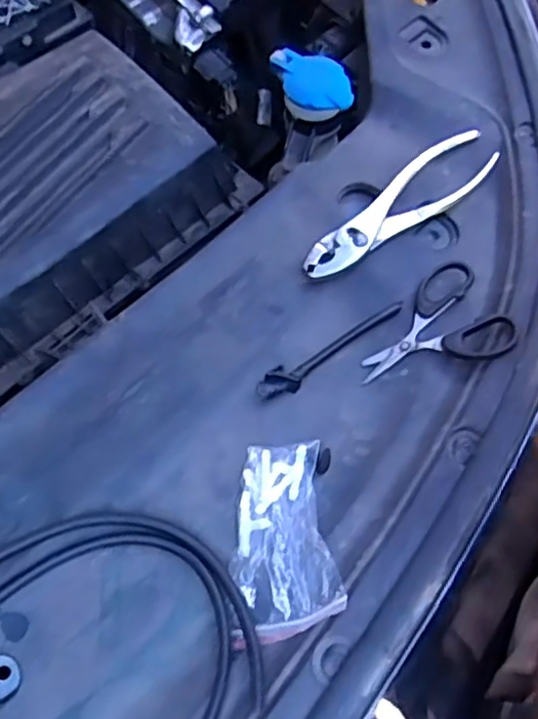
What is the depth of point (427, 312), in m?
0.46
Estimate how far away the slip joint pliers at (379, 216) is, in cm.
51.4
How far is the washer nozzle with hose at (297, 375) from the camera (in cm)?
45.9
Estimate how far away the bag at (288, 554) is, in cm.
39.2
